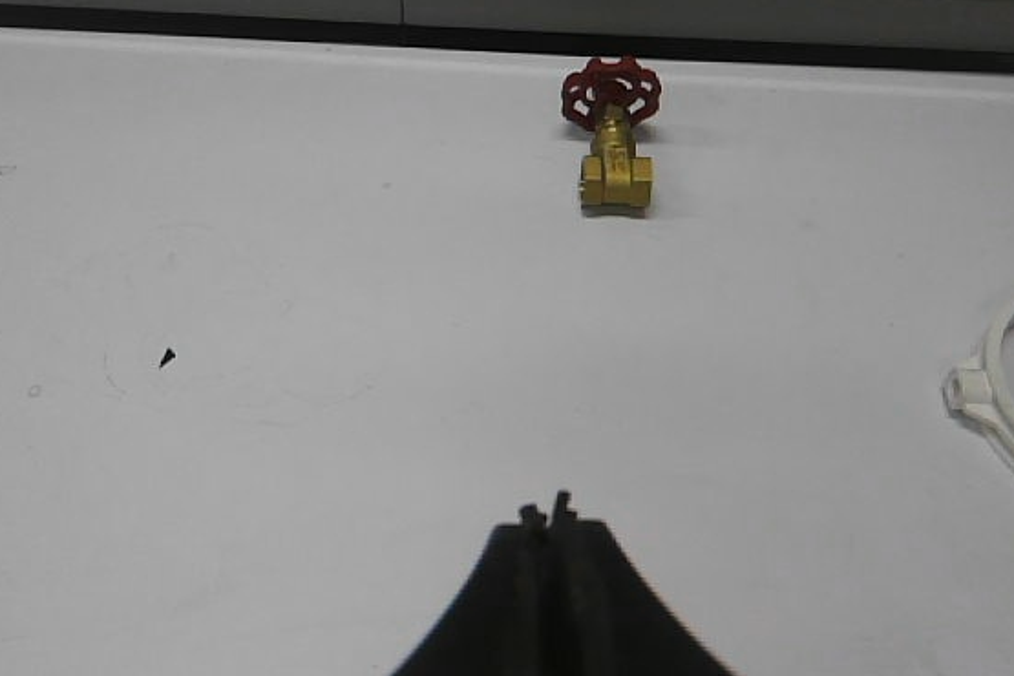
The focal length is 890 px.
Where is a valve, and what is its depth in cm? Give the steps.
Pixel: (609, 97)
Opposite edges: (612, 63), (612, 203)
Size in pixels = 203 - 63 = 140 px
Actual size ~ 7.1 cm
Depth = focal length * actual size / size in pixels = 890 * 7.1 / 140 = 45.1 cm
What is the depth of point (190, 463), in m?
0.351
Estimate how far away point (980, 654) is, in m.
0.323
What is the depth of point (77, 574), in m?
0.321
